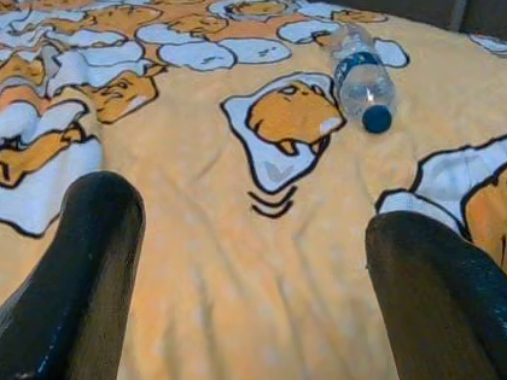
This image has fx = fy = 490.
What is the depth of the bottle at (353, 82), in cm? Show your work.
Real size ≈ 6.4 cm
Edge pixels: (333, 92), (384, 68)
Size in pixels = √((384 − 333)² + (92 − 68)²) = 56 px
Depth = focal length × real size ÷ size in pixels = 490 × 6.4 ÷ 56 = 56.0 cm
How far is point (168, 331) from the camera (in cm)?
30.2
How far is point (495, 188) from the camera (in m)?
0.467
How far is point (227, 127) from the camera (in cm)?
51.5
